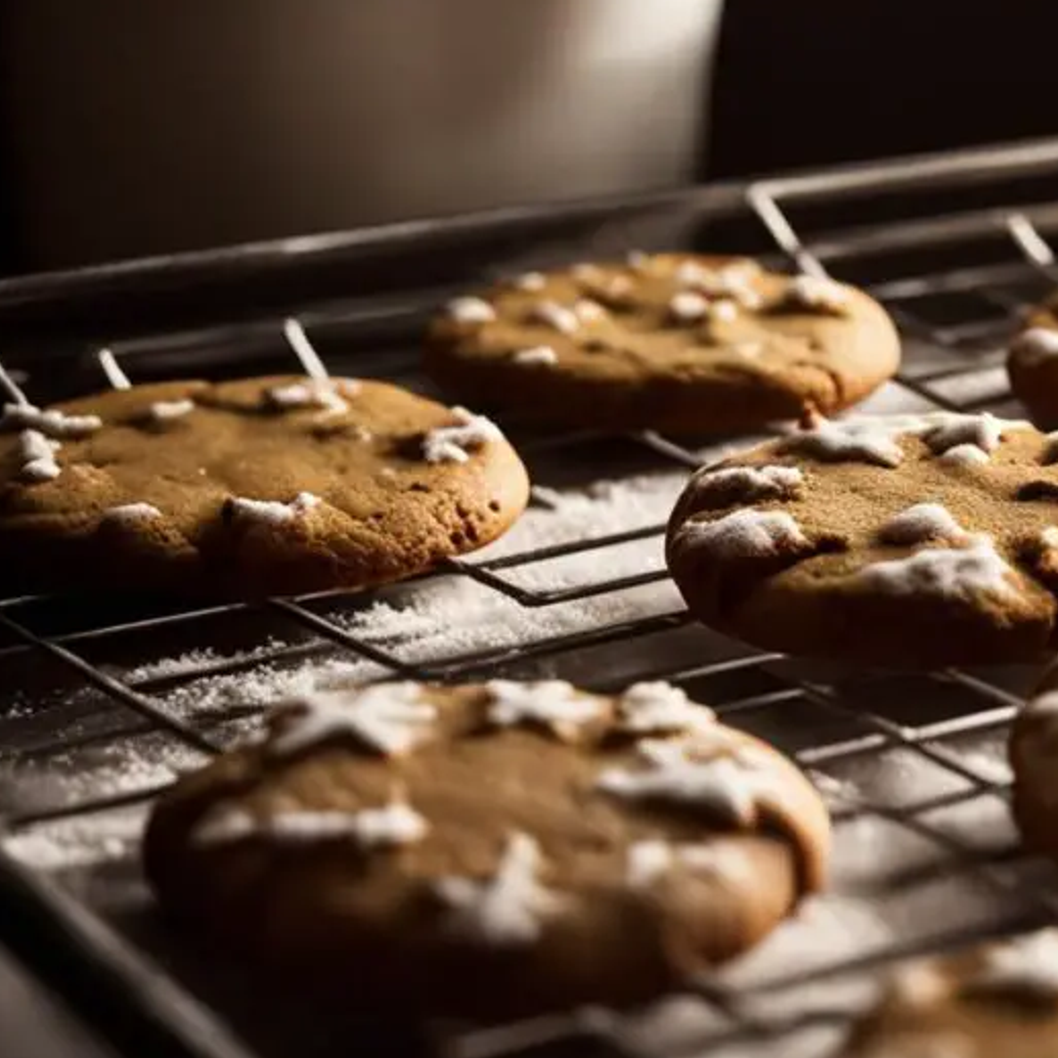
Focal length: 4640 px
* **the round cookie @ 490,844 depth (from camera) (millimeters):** 504
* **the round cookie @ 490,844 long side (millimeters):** 74
